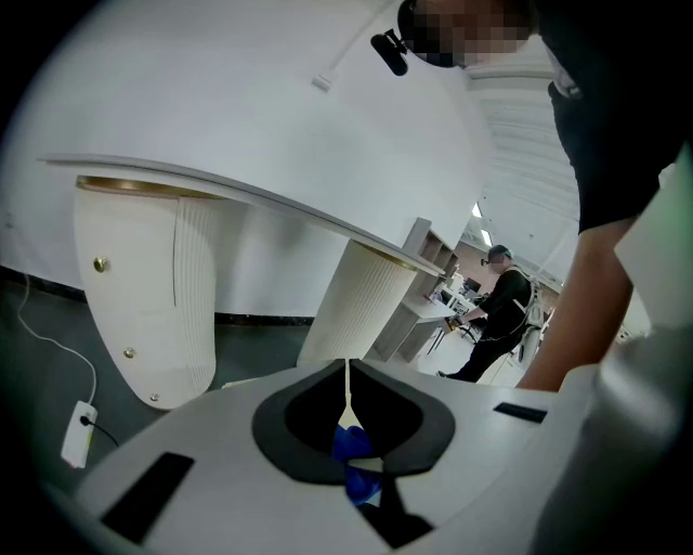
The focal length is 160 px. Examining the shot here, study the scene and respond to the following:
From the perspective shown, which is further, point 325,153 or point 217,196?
point 325,153

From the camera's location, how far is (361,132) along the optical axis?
65.7 centimetres

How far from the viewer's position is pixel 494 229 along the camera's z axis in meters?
3.12

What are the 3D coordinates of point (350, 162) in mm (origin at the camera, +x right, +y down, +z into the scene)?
(19, -585, 717)

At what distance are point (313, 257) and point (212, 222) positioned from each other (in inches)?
23.68

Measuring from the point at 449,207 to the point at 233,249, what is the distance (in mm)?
1668

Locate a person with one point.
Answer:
(498, 314)

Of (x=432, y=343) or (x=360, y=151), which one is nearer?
(x=360, y=151)

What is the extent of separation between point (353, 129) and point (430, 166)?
2.129 ft

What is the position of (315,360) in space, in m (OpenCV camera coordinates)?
(-0.133, 0.352, 0.656)

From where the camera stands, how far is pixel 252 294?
0.79 metres

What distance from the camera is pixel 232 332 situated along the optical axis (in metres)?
0.77

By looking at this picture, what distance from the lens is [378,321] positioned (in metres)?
0.58

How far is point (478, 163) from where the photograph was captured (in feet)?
3.97

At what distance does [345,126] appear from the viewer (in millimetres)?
612

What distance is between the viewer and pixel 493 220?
284.2 cm

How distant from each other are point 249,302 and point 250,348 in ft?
0.80

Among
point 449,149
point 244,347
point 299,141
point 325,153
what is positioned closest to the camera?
point 299,141
